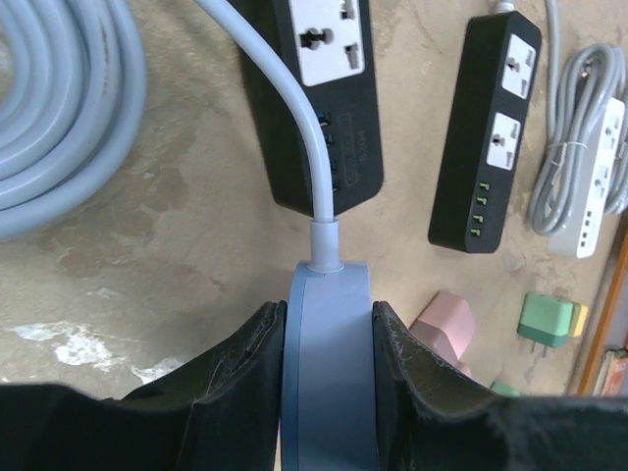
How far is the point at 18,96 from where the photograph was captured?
0.14 metres

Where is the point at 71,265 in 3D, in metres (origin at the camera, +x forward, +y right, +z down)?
(0.169, -0.092, 0.011)

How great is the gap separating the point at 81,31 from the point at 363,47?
0.11 meters

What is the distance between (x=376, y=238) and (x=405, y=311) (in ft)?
0.22

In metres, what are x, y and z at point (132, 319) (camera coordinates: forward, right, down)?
(0.186, -0.077, 0.036)

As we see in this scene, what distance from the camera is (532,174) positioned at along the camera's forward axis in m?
0.37

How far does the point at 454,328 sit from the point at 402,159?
0.417 feet

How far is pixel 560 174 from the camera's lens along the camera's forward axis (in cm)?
35.3

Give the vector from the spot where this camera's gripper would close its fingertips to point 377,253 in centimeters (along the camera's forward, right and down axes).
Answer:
(12.1, 3.5, -1.5)

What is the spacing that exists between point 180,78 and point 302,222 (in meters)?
0.09

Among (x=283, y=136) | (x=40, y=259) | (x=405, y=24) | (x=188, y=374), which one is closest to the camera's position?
(x=188, y=374)

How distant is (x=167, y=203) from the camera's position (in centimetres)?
18.5

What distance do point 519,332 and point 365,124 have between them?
326 millimetres

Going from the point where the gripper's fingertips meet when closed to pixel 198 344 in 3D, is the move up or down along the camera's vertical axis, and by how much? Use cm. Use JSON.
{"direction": "down", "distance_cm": 2.6}

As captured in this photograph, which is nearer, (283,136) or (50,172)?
(50,172)

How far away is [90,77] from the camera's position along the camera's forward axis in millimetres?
130

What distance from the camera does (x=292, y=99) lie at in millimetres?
132

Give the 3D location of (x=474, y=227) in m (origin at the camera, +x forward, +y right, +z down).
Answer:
(0.275, 0.108, -0.006)

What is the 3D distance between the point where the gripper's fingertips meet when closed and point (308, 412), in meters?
0.05

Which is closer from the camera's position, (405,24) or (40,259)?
(40,259)

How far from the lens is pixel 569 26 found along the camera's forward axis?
1.172 ft

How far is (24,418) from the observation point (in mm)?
35

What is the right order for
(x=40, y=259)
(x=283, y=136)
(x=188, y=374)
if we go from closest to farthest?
(x=188, y=374), (x=40, y=259), (x=283, y=136)

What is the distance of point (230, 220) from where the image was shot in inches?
8.01

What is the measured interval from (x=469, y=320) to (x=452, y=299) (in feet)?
0.07

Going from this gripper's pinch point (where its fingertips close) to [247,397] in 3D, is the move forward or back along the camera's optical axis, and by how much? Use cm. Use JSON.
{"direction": "back", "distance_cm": 6.6}

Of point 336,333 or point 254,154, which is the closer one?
point 336,333
